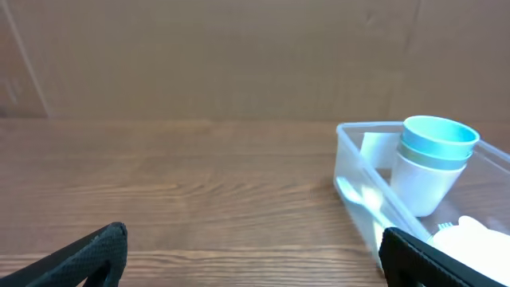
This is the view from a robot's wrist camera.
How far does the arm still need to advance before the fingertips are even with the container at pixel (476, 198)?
8.2 in

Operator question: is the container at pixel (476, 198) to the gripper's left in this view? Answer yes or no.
no

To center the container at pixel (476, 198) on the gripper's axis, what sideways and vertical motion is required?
right 11.7 in and down 5.7 in

